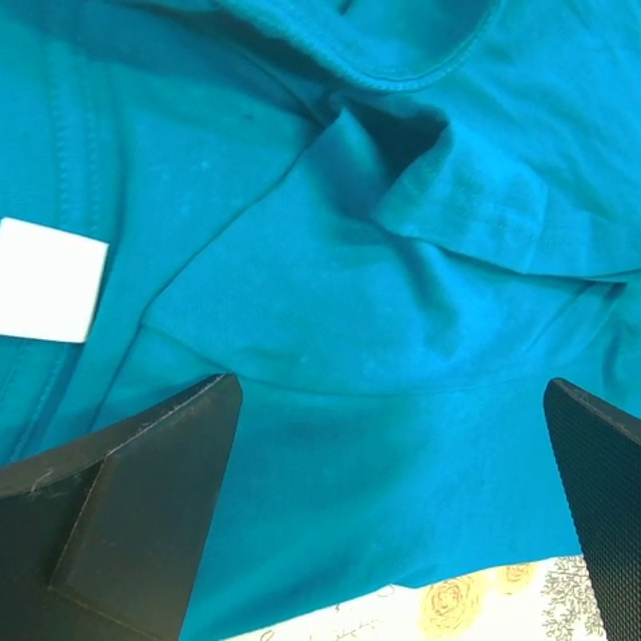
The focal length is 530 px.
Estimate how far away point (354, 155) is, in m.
0.166
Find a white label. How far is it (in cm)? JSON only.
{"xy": [46, 270], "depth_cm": 12.3}
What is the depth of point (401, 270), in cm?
18.2
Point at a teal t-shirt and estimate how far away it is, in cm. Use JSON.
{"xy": [398, 212], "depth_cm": 17.1}
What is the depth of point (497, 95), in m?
0.204
